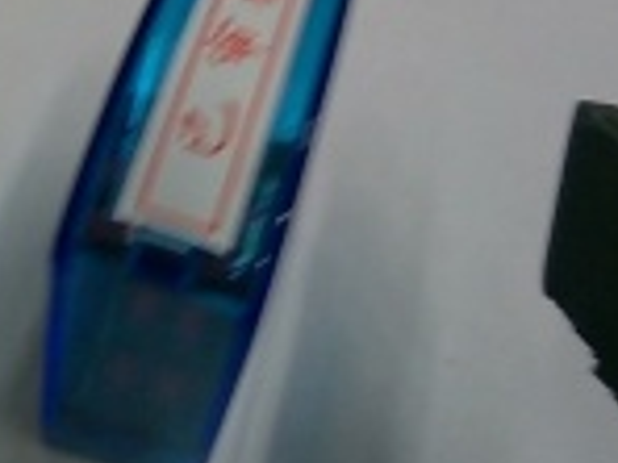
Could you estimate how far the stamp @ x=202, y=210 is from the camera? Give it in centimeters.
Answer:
7.7 centimeters.
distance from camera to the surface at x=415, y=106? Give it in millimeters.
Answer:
164 millimeters.
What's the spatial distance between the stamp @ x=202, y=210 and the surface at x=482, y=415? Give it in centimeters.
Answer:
7.6 centimeters.
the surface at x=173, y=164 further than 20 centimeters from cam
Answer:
No.
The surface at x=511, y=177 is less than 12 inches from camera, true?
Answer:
Yes.
